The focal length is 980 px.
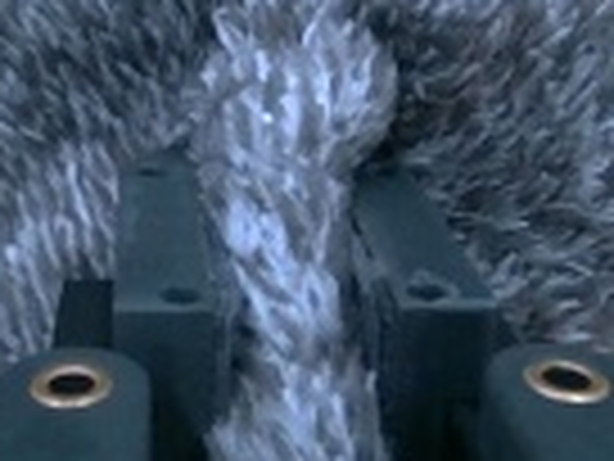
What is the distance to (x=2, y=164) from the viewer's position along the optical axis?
92 mm

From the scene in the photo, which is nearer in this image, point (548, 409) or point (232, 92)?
point (548, 409)

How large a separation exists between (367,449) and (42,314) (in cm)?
3.2

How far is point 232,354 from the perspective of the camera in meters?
0.079

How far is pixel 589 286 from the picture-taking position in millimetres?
109

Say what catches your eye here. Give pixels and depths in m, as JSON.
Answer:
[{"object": "cloth", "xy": [575, 65], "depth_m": 0.098}]

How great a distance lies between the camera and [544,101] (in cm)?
9.8

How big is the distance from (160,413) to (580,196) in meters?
0.051

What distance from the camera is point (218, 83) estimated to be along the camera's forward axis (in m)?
0.093

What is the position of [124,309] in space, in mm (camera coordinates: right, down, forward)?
(-14, 6, 73)

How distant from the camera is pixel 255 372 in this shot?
0.077 meters

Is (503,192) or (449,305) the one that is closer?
(449,305)

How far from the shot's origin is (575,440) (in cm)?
6.7

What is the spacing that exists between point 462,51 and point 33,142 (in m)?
0.042

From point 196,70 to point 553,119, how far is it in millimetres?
35

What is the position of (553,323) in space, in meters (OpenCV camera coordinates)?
(0.026, 0.010, 0.110)

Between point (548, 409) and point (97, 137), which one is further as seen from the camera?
point (97, 137)

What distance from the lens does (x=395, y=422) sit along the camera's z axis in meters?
0.079
